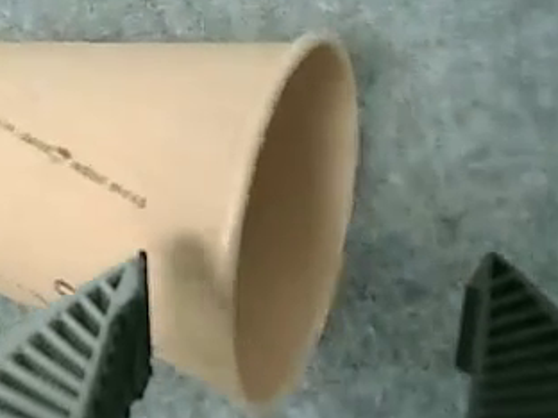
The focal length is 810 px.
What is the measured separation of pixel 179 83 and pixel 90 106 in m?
0.018

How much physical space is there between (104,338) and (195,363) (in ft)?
0.140

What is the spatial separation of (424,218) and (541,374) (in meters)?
0.092

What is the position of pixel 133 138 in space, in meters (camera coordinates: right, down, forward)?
(-0.026, -0.013, 0.142)

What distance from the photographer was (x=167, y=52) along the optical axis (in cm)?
15.9

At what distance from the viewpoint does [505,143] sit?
0.192 metres

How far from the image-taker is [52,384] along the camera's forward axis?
98mm

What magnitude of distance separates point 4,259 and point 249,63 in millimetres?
62

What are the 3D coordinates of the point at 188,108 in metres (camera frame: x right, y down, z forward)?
(-0.016, -0.018, 0.142)

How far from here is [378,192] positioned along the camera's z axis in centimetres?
19.3

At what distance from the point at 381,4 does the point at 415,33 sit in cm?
1.2

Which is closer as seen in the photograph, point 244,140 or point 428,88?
point 244,140

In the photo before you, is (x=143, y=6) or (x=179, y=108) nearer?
(x=179, y=108)

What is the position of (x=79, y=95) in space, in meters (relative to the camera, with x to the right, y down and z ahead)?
(-0.039, -0.022, 0.153)

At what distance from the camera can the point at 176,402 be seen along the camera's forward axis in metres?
0.187

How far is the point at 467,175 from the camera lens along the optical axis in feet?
0.627

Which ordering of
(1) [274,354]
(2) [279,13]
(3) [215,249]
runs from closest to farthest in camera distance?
(3) [215,249] → (1) [274,354] → (2) [279,13]

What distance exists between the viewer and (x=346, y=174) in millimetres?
185

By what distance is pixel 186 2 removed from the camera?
0.715 ft

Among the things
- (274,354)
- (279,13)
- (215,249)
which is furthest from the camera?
(279,13)

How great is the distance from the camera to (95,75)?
15.6 cm

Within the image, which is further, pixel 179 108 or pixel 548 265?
pixel 548 265

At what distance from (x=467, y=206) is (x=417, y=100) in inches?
1.12
